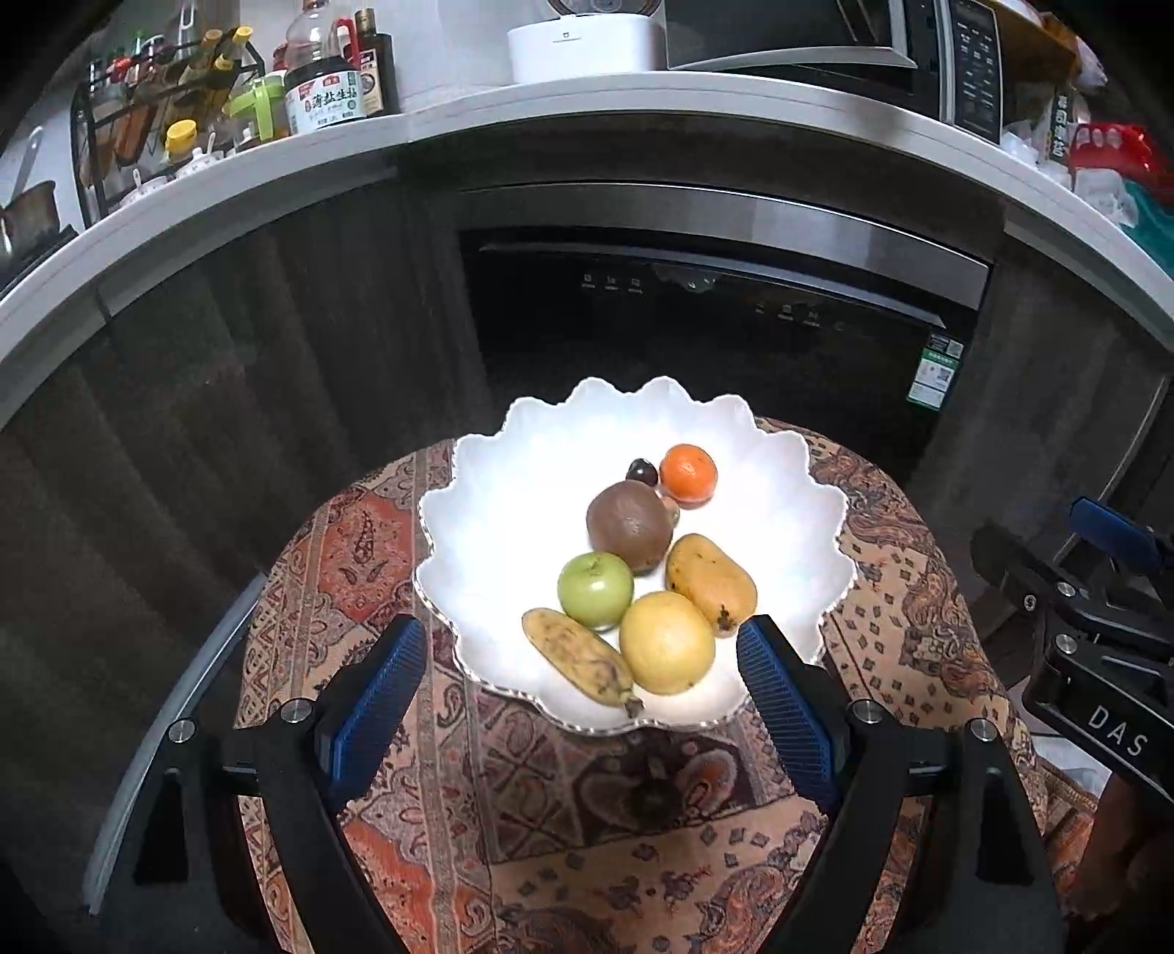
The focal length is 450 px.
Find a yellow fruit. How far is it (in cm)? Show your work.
Position in the image: (666, 643)
Endpoints: (625, 661), (710, 623)
Span in the image = √((710 − 625)² + (661 − 623)²) = 93 px
True span ≈ 5.2 cm
Distance = focal length × true span ÷ span in the image = 450 × 5.2 ÷ 93 = 25.2 cm
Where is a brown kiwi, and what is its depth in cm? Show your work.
Position in the image: (629, 525)
Endpoints: (592, 501), (669, 544)
Span in the image = √((669 − 592)² + (544 − 501)²) = 88 px
True span ≈ 5.9 cm
Distance = focal length × true span ÷ span in the image = 450 × 5.9 ÷ 88 = 30.2 cm
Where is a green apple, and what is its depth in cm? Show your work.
Position in the image: (595, 589)
Endpoints: (576, 620), (615, 555)
Span in the image = √((615 − 576)² + (620 − 555)²) = 76 px
True span ≈ 4.6 cm
Distance = focal length × true span ÷ span in the image = 450 × 4.6 ÷ 76 = 27.2 cm
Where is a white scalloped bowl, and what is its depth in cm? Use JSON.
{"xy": [500, 514], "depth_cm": 33.3}
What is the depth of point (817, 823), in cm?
18.8
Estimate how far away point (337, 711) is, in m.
0.071
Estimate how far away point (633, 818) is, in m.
0.209
